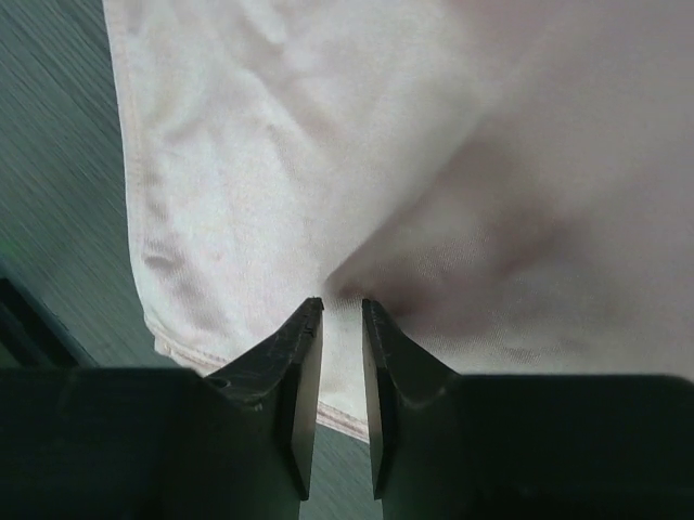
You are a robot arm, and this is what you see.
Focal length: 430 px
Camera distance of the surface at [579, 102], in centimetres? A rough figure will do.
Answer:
~10 centimetres
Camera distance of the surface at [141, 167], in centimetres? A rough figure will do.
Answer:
~17 centimetres
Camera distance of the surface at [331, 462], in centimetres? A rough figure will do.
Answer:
~19 centimetres
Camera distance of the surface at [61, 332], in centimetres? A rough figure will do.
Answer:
~25 centimetres
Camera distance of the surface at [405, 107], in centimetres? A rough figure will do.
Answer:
~12 centimetres
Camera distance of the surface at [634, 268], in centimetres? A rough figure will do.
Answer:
~11 centimetres
